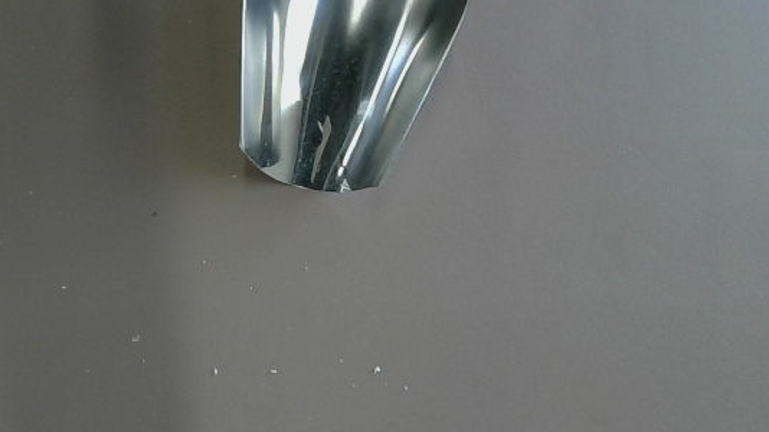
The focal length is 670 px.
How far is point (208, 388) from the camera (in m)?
0.332
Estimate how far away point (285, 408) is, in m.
0.335
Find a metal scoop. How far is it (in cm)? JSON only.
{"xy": [352, 33], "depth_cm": 30.2}
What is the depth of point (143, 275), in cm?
32.7
